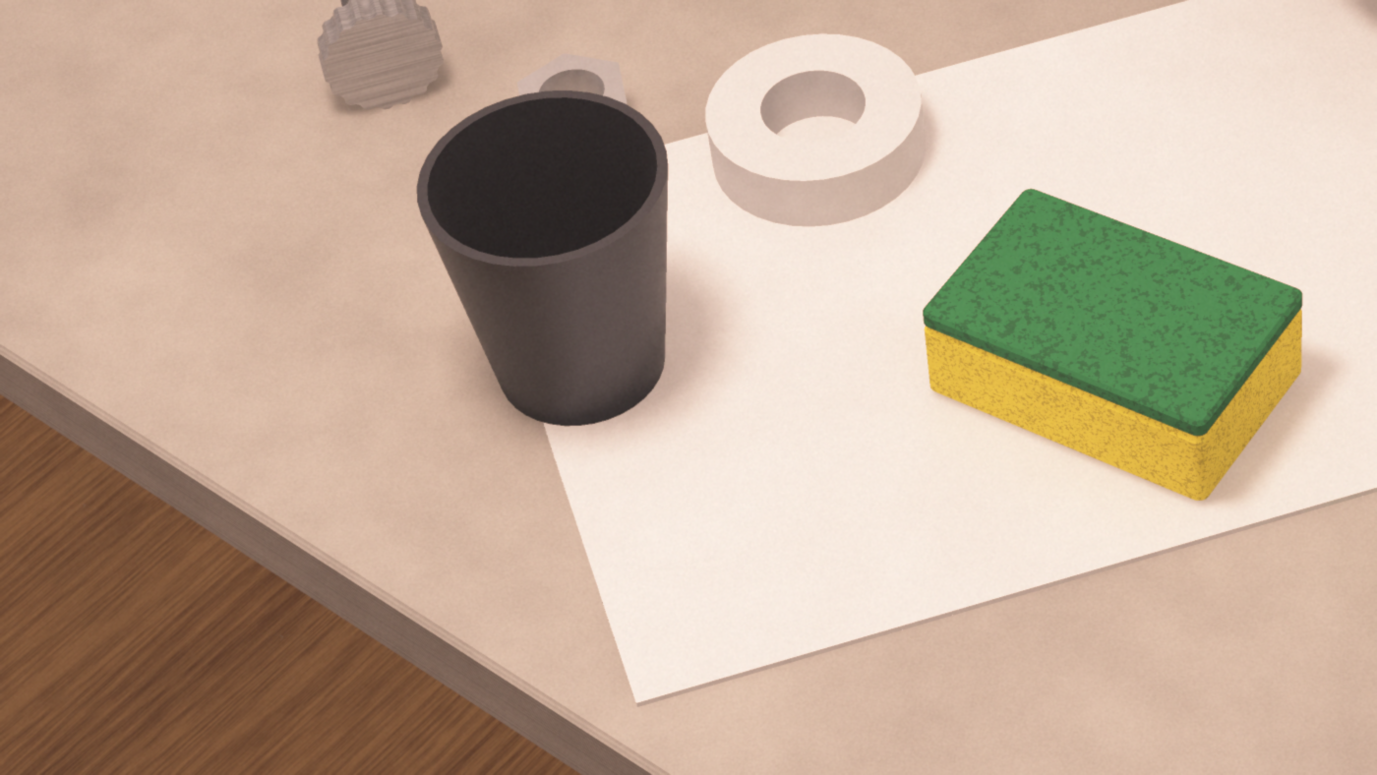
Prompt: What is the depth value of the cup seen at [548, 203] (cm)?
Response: about 96.1 centimeters

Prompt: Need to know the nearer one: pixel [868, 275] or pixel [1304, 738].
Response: pixel [1304, 738]

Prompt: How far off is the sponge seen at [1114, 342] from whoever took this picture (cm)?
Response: about 90.6 centimeters

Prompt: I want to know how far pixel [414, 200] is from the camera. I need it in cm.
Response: about 103.1 centimeters

